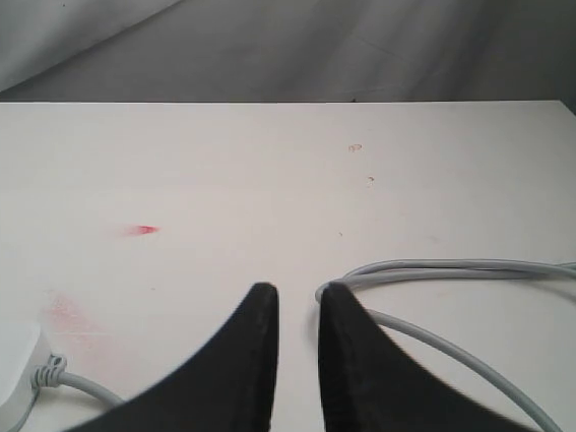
[request] When you look at this picture and think about how far things are from the camera, which would you say is nearer, the spot at (520,395) or the spot at (385,194)?
[reply] the spot at (520,395)
[request] For this image, determine the depth of the spot at (17,163). Answer in cm.
[reply] approximately 54.4 centimetres
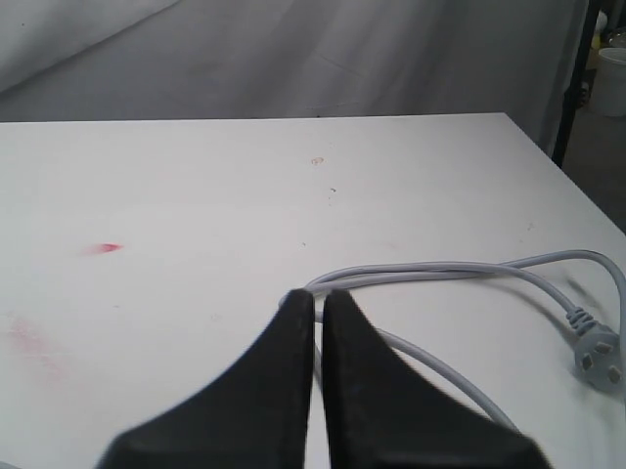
[request] When you look at this picture and think about how far things are from the camera, which would you say is nearer, the spot at (266,351) or the spot at (313,387)?
[reply] the spot at (266,351)
[request] For this image, determine the depth of the spot at (482,43). Answer in cm.
[reply] approximately 92.0 centimetres
